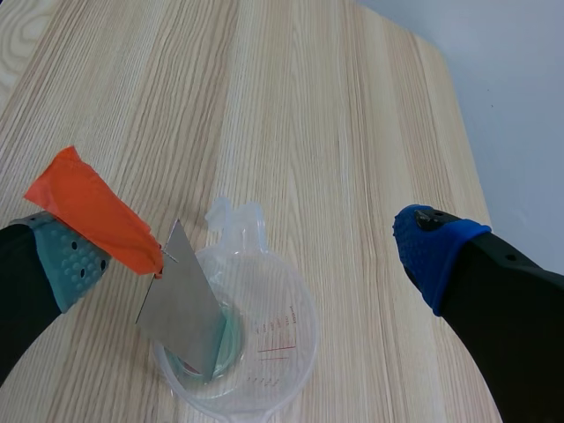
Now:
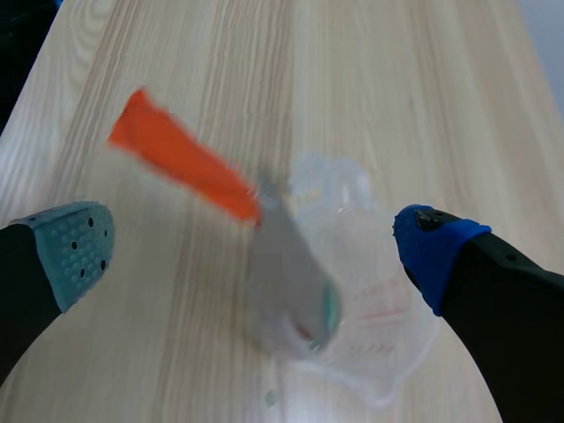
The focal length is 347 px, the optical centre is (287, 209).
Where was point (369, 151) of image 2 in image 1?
[289, 190]
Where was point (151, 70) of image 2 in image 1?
[78, 100]
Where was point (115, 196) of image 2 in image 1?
hidden
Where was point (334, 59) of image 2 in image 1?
[266, 100]
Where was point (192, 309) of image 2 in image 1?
[94, 341]
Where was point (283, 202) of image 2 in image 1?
[198, 237]
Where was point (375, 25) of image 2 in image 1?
[310, 70]
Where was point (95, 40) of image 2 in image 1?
[21, 64]
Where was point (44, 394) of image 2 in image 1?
out of view
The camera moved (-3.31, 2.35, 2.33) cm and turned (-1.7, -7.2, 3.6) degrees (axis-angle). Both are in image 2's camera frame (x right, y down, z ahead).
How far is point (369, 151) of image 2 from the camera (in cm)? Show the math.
Same point in image 1: (289, 190)
Lens distortion: small
Without the rotation = (289, 190) rotated by (1.7, 7.2, -3.6) degrees = (331, 178)
Parallax in x = 331 - 369 = -38 px
Pixels from centre = 331 - 287 = 44 px
Depth = (focal length * move right - pixels from centre * move ahead) / parallax = (347 * (-3.31) - 44 * 2.33) / (-38) = (-1148.57 - 102.52) / (-38) = -1251.09 / (-38) = 32.9 cm
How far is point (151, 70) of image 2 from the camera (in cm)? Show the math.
Same point in image 1: (78, 100)
Lens distortion: small
Without the rotation = (78, 100) rotated by (1.7, 7.2, -3.6) degrees = (126, 107)
Parallax in y = 107 - 70 = 37 px
Pixels from centre = 107 - 209 = -102 px
Depth = (focal length * move down - pixels from centre * move ahead) / parallax = (347 * 2.35 - (-102) * 2.33) / 37 = (815.45 - (-237.66)) / 37 = 1053.11 / 37 = 28.5 cm
